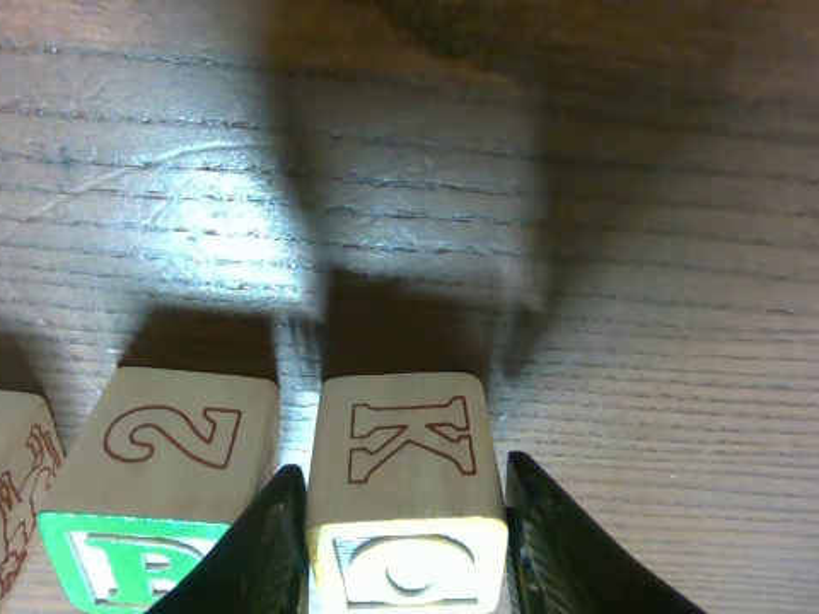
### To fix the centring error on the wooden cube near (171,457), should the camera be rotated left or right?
Left

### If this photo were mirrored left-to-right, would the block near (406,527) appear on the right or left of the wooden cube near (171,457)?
Left

